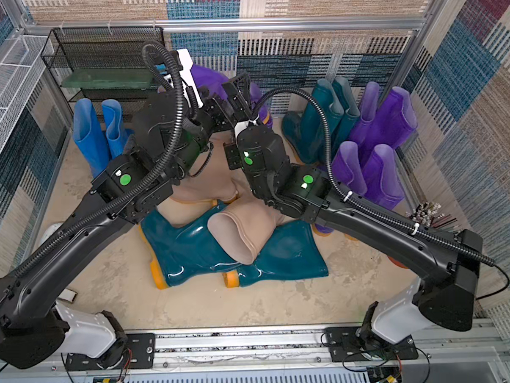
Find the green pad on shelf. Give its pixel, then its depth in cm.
(78, 78), 99.7 cm
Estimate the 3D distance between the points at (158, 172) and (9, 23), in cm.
85.5
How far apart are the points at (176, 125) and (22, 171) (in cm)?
82.2
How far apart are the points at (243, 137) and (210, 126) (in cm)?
5.5
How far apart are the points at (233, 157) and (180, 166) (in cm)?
21.2
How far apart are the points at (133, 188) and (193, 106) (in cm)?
16.7
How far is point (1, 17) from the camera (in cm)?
88.0
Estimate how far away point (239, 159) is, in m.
0.62
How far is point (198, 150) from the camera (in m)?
0.47
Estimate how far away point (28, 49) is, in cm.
94.4
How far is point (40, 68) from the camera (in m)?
0.90
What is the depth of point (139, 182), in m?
0.41
